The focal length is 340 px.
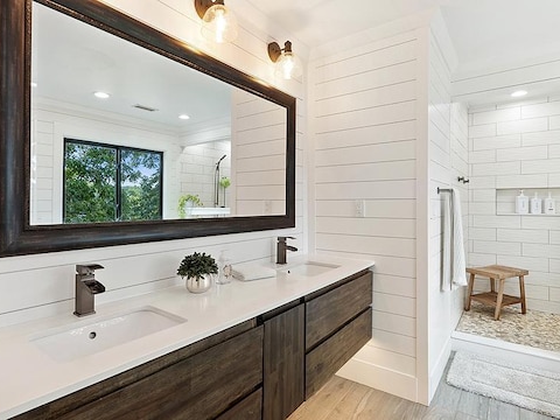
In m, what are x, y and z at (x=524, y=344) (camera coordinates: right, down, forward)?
(2.04, 1.13, 2.99)

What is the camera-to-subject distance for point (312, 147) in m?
2.72

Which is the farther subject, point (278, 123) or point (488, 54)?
point (488, 54)

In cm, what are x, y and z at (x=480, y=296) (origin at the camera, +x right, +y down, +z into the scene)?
(215, 94, 382)

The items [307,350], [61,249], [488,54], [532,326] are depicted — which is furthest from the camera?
[532,326]

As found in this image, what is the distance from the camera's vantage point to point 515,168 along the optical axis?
12.9 feet

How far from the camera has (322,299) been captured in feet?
5.94

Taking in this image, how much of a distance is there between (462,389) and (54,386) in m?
2.59

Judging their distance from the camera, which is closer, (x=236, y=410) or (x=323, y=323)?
(x=236, y=410)

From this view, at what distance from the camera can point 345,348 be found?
2.07 metres

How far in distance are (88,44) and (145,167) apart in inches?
21.2

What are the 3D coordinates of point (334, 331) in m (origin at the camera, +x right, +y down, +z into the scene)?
(0.30, 0.68, 1.94)

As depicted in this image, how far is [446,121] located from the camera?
2.88m

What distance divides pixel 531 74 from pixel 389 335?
2413 millimetres

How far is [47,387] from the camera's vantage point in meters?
0.76

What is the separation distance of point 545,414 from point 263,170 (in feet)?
7.54

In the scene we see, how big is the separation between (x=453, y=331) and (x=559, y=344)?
813mm

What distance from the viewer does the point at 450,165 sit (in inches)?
123

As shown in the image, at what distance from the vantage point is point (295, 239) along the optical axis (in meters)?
2.58

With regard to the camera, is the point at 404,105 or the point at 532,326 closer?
the point at 404,105

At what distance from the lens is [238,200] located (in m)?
2.10

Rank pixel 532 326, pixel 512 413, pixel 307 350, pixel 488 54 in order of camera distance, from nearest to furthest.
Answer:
pixel 307 350, pixel 512 413, pixel 488 54, pixel 532 326

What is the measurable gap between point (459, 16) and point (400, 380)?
2459mm
